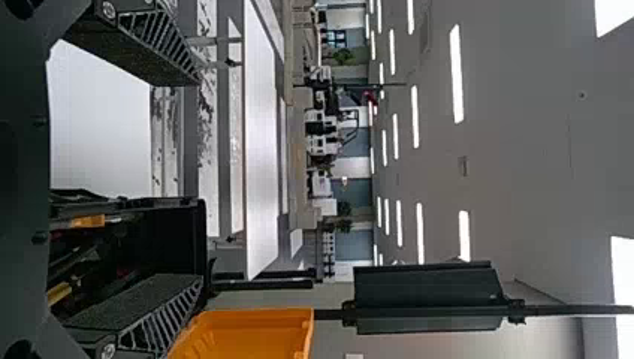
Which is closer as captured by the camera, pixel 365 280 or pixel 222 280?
pixel 365 280

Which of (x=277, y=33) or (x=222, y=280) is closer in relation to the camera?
(x=222, y=280)

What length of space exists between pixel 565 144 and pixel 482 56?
5.780 ft

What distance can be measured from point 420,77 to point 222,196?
484.6cm

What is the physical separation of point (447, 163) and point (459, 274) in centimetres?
348.7

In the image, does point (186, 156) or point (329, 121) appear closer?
point (186, 156)

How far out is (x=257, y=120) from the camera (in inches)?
58.58

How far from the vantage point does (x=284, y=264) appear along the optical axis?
6071mm

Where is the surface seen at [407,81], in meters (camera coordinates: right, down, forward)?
(1.900, -2.150, 7.218)

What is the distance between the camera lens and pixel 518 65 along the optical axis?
2956 millimetres

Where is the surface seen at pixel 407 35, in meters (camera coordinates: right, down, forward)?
(1.916, -3.210, 7.261)

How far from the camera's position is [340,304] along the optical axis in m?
2.518

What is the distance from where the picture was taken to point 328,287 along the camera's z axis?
9.194 feet

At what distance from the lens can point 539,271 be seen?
104.63 inches

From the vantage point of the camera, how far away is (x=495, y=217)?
3.385 metres

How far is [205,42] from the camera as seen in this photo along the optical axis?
1.534 m

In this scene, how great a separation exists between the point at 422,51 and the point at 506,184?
3.835 m

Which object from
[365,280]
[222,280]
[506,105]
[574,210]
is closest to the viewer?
[365,280]

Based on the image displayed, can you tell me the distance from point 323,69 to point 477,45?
597.2 cm

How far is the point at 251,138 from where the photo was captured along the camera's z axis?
4.536 ft

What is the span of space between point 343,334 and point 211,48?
8.572 ft

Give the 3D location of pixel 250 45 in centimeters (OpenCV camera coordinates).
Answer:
(-30.8, -57.1, 139.5)

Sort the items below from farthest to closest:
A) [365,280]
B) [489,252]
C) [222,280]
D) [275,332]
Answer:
[489,252]
[222,280]
[365,280]
[275,332]
